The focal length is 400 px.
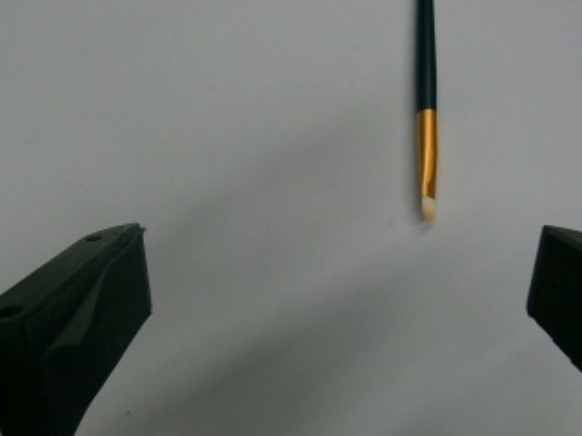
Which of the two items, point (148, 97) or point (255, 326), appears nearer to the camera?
point (255, 326)

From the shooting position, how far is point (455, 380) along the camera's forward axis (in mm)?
128

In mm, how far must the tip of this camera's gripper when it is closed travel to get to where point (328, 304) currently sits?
31

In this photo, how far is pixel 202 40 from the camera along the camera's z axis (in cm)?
16.4

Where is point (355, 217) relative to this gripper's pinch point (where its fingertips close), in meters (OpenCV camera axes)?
(0.011, -0.008, 0.030)

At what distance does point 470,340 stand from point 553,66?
0.122 metres

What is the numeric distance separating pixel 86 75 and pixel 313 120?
9.2cm

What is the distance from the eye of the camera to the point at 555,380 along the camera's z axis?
0.129 m

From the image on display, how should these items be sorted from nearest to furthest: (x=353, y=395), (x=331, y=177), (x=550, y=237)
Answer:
(x=550, y=237)
(x=353, y=395)
(x=331, y=177)

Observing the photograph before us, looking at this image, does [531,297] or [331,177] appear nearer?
[531,297]

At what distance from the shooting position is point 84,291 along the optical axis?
0.224 ft

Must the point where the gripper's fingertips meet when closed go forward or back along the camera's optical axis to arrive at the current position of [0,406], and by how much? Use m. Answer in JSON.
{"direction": "back", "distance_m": 0.056}

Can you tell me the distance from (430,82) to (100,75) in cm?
13.1

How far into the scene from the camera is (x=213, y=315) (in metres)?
0.133

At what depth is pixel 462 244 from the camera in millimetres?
141

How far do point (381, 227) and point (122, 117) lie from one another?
0.107m

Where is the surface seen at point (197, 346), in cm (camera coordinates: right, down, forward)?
(-3.1, 4.2, 13.0)

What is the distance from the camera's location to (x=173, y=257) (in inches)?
5.44

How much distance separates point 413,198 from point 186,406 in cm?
10.5

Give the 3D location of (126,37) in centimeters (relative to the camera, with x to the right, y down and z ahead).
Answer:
(-6.8, -7.5, 16.4)

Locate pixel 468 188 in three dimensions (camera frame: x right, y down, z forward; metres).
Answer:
(0.067, -0.011, 0.148)

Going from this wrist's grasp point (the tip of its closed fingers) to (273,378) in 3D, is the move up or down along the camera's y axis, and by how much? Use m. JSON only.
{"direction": "down", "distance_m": 0.044}

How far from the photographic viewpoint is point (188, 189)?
0.477ft

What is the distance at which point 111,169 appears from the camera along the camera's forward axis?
0.147 metres

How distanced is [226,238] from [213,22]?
0.308 ft

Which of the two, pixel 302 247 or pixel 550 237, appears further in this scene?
pixel 302 247

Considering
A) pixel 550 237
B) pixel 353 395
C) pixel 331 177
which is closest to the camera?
pixel 550 237
